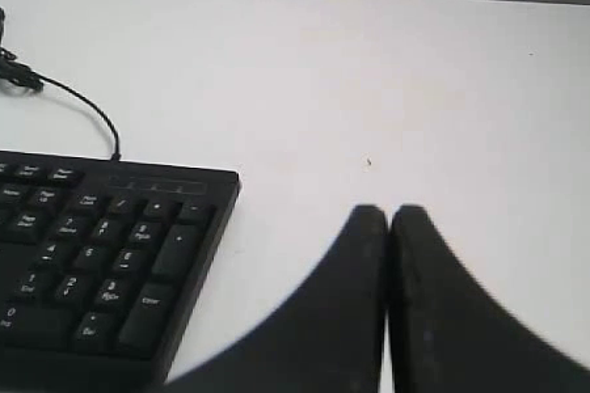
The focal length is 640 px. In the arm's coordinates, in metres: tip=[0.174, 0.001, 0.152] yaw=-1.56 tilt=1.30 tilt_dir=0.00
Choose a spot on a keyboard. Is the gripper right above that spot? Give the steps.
Keyboard: at (74, 261)
Spot straight below the gripper: below the image
Offset right in the image ≈ -0.142 m
Offset up in the image ≈ 0.136 m
Image right, in the arm's axes = (cos(yaw), sin(yaw)) = (cos(-1.56), sin(-1.56)) = (0.011, -1.000)
Image up, in the arm's axes = (-sin(yaw), cos(yaw)) = (1.000, 0.011)
Move = offset right * image right + offset up * image up = -0.142 * (0.011, -1.000) + 0.136 * (1.000, 0.011) = (0.134, 0.143) m
Target = tip + move = (0.174, 0.001) + (0.134, 0.143) = (0.308, 0.144) m
Length of the move = sqrt(0.134^2 + 0.143^2) = 0.196 m
Lined up (within 0.02 m)? 0.196 >= 0.02, so no
